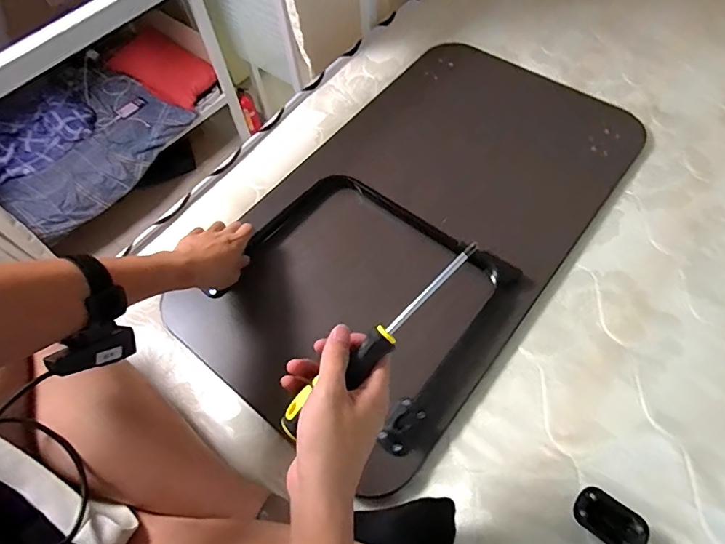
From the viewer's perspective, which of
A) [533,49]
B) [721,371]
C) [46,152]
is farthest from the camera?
[46,152]

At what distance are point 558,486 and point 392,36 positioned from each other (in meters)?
0.79

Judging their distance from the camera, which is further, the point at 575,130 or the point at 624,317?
the point at 575,130

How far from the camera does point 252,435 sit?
510 millimetres

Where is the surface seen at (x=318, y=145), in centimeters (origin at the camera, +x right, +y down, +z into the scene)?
(-7.1, -20.3, 72.4)

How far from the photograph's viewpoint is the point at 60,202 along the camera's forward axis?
206.7 centimetres

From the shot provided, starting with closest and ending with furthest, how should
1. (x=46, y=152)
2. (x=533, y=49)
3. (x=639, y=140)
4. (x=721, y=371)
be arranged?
(x=721, y=371) → (x=639, y=140) → (x=533, y=49) → (x=46, y=152)

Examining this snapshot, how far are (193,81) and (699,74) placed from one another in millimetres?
2309

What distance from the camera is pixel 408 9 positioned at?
2.955ft

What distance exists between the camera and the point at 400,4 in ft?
3.07

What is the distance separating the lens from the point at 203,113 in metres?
2.38

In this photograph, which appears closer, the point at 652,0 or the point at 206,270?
the point at 206,270

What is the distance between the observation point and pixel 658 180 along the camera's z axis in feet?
2.14

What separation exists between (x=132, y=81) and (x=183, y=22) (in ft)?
1.49

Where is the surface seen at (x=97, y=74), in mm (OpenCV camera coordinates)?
(-1356, -1009, 2301)

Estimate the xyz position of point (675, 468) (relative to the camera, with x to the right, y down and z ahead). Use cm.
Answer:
(31.3, 19.7, 45.2)

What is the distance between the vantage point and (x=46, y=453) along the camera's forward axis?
0.41 meters

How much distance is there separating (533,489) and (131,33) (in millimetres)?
2651

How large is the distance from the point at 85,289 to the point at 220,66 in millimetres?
2338

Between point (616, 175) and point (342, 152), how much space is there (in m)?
0.40

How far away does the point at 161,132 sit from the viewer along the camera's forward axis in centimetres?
229.0

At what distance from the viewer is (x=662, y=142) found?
695 millimetres

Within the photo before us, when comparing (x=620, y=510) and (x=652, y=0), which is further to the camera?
(x=652, y=0)
